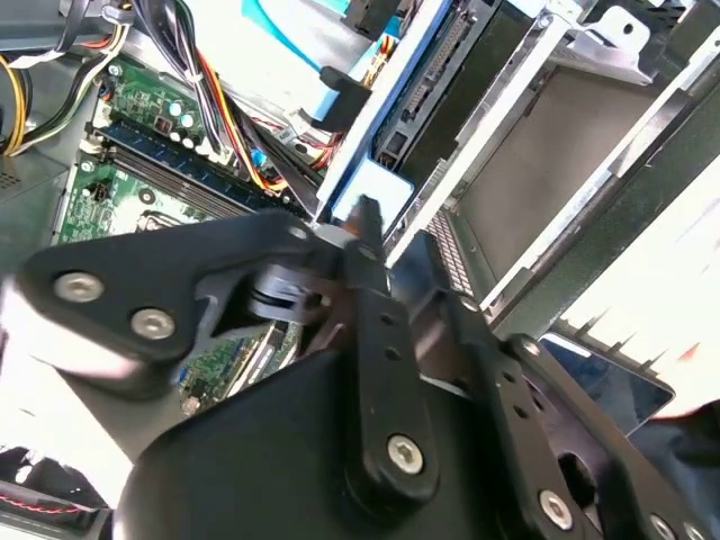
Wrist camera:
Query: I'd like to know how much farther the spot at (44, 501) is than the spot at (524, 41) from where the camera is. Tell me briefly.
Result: Just about 12.4 centimetres.
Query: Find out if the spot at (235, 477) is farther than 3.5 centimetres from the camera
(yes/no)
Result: yes
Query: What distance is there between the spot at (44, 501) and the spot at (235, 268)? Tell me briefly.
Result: ~28.7 centimetres
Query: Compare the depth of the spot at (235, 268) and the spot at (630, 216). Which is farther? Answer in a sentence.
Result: The more distant is the spot at (630, 216).
